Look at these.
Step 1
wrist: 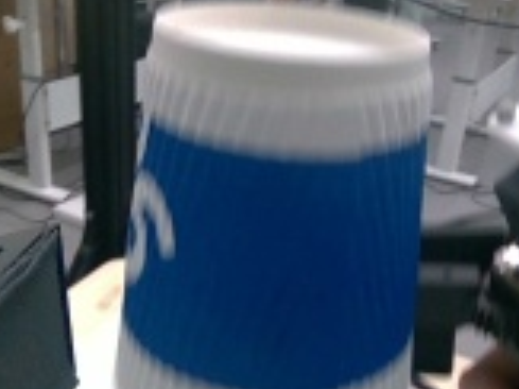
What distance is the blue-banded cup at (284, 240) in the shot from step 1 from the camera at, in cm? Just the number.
14.1
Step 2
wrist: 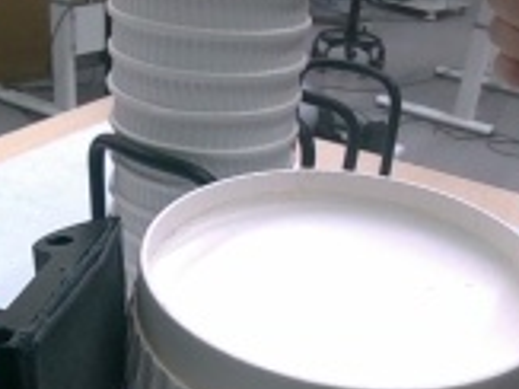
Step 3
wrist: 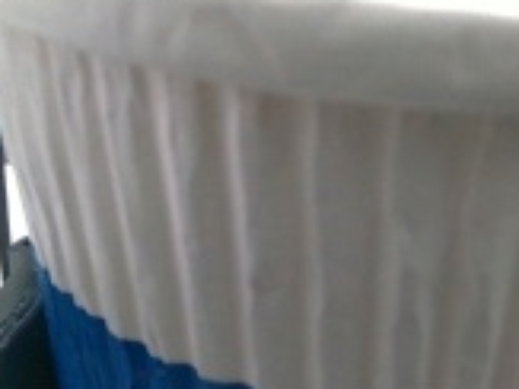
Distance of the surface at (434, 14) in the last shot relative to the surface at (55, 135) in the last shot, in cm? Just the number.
3.1
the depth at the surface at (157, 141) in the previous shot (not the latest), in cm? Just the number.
26.4
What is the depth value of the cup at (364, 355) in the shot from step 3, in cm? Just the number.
5.6
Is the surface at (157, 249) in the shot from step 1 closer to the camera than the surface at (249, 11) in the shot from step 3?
no
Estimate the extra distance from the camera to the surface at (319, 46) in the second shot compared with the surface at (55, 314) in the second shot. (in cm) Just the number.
339.4
